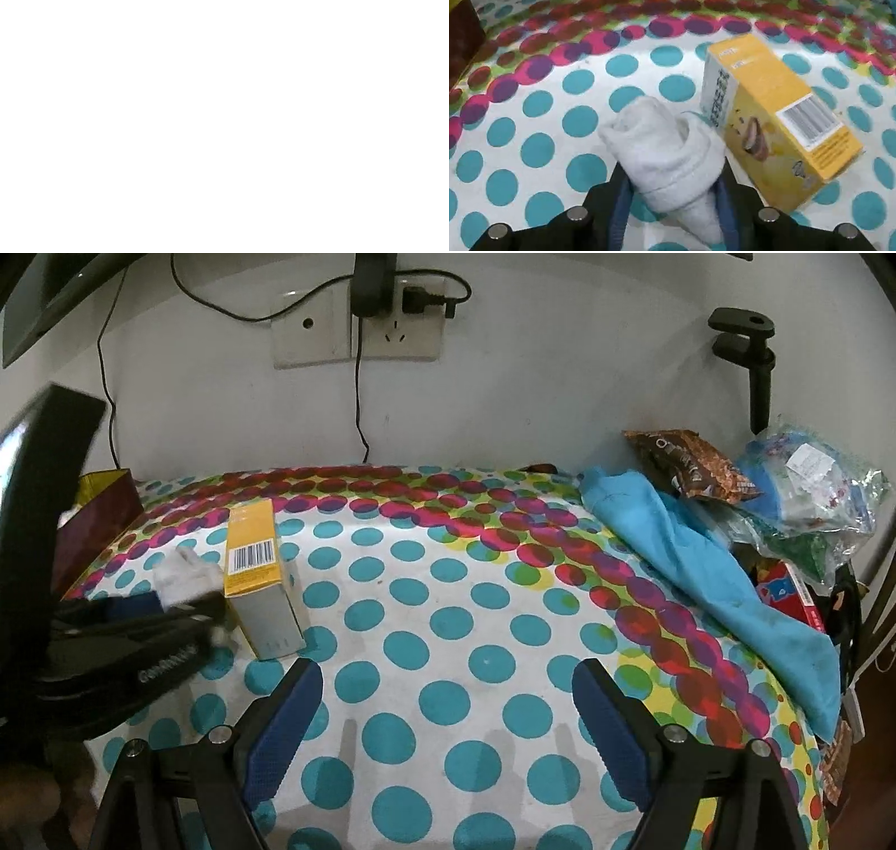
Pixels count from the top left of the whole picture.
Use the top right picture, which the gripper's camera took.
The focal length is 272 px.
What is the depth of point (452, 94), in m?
0.179
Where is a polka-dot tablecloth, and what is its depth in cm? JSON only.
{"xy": [571, 121], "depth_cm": 16.5}
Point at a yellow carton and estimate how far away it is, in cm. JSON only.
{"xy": [778, 112], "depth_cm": 10.6}
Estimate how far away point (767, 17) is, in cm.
24.1
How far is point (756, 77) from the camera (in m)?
0.119
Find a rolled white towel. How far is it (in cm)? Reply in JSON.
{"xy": [666, 160], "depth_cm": 9.8}
